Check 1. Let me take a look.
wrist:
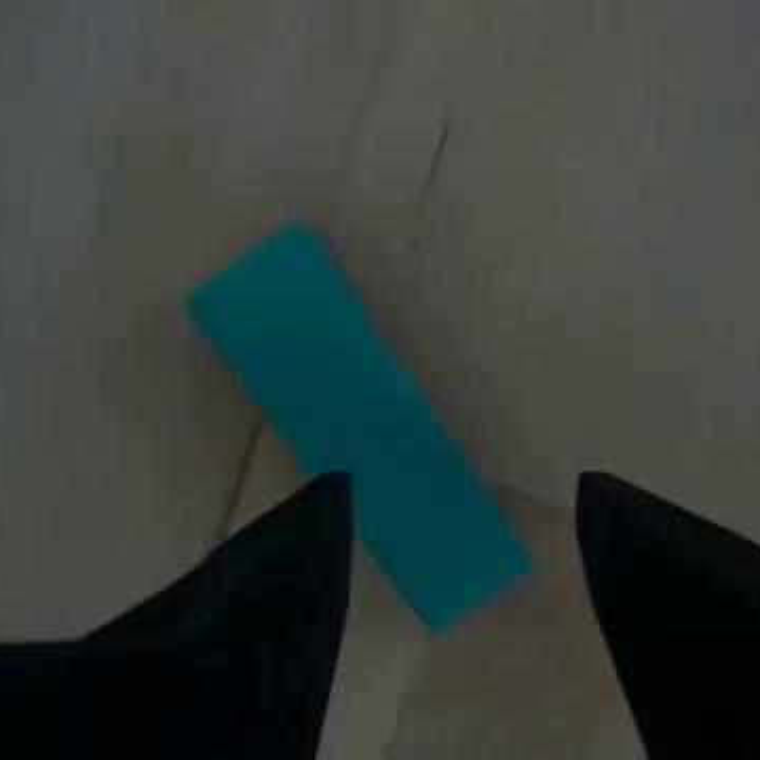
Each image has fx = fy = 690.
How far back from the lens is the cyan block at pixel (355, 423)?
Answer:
121 millimetres
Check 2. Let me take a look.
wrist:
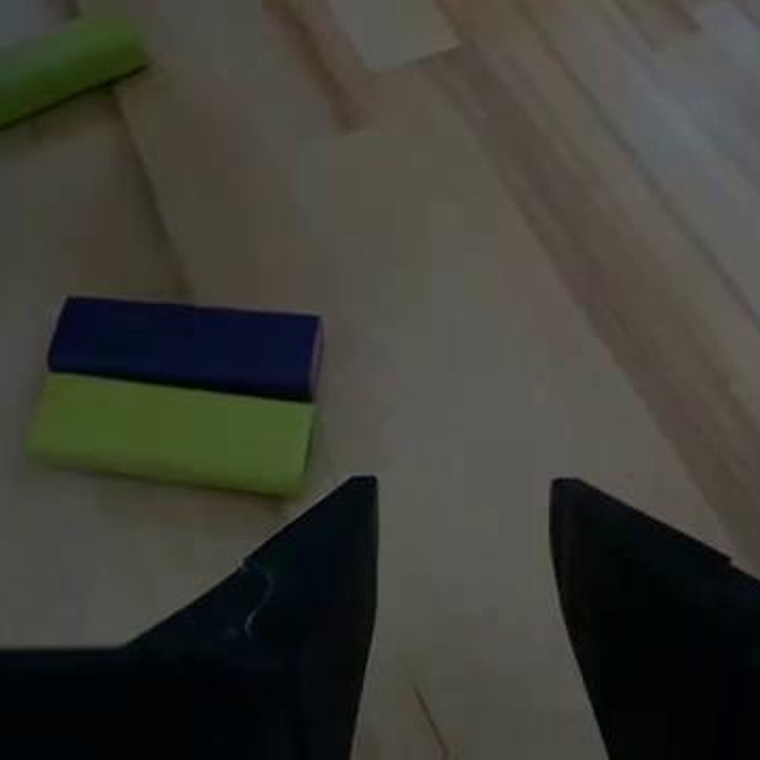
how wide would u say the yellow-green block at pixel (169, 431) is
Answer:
25 millimetres
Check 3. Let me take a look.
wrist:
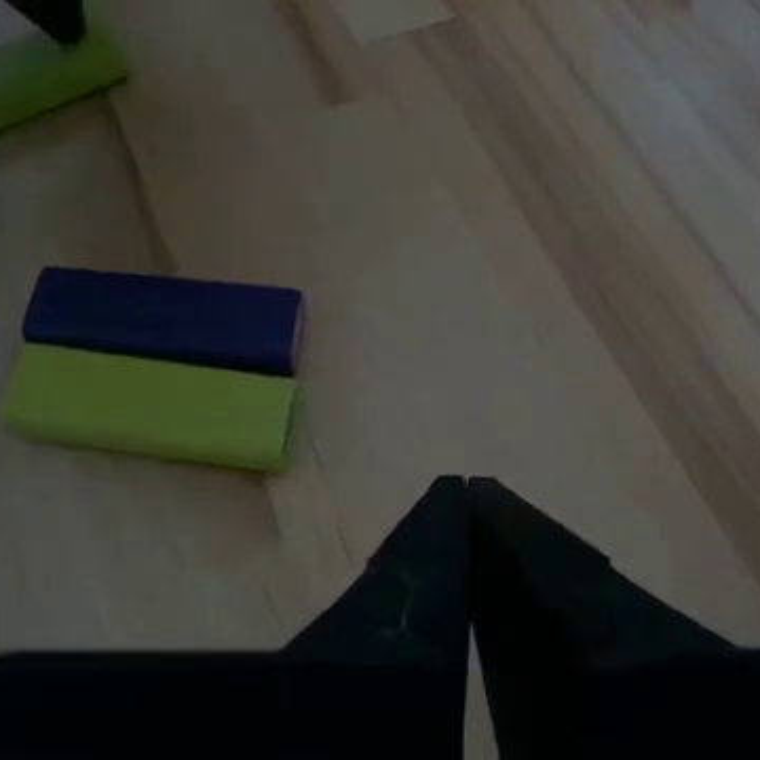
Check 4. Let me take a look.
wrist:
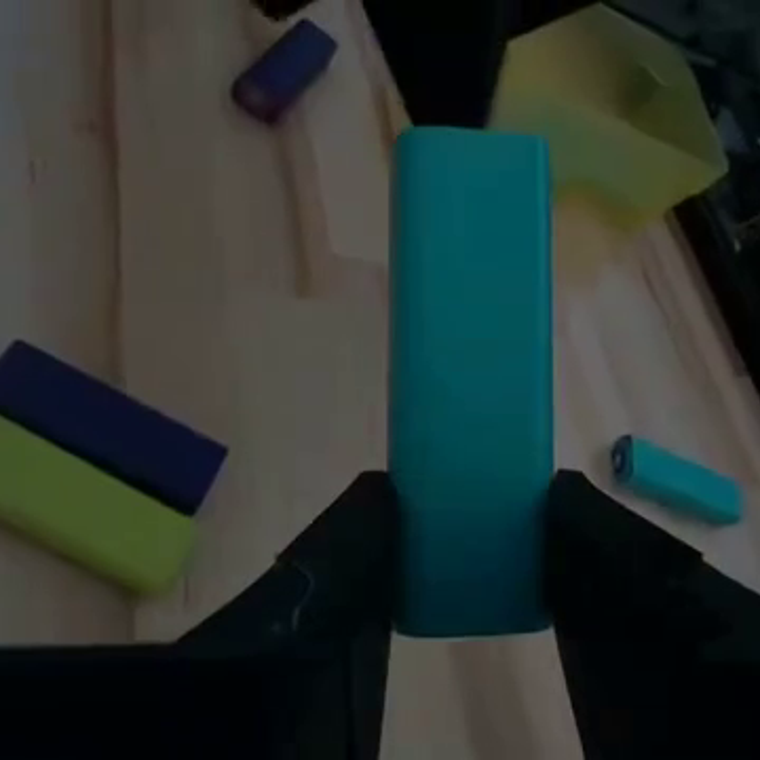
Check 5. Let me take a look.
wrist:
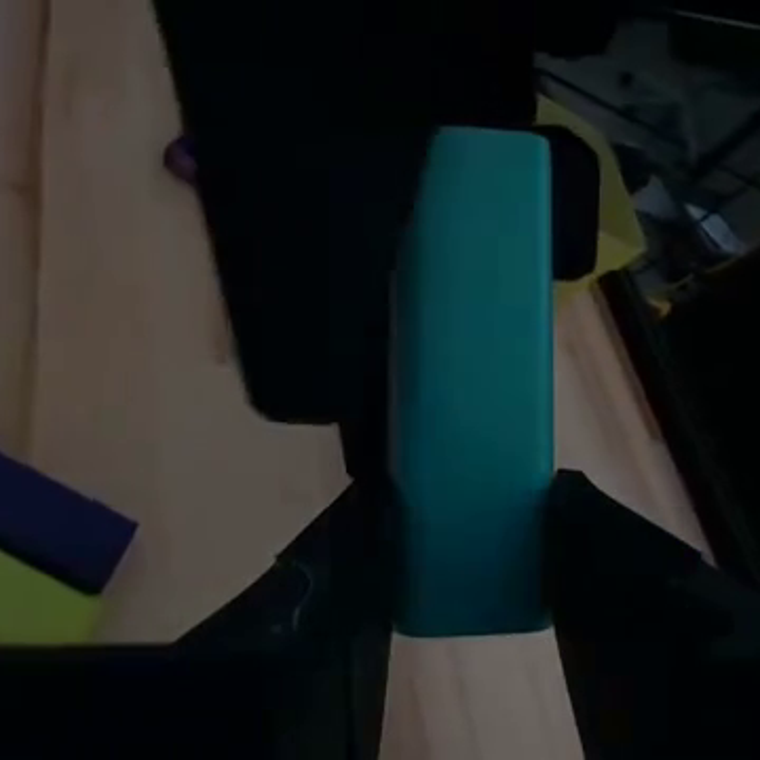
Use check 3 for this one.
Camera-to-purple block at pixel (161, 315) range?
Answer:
191 millimetres
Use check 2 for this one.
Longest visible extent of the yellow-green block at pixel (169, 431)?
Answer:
75 millimetres
